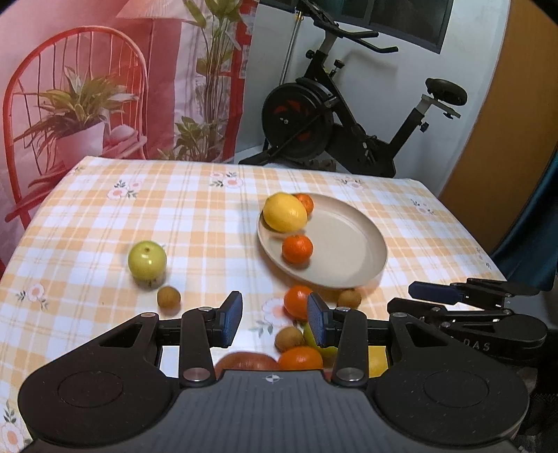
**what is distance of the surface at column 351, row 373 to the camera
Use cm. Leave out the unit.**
6.0

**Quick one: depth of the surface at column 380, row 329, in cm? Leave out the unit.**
9.3

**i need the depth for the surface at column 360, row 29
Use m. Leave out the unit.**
1.109

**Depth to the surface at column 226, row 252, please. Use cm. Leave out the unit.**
34.5

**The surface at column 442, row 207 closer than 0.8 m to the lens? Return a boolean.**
true

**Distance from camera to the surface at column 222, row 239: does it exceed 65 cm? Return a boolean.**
false

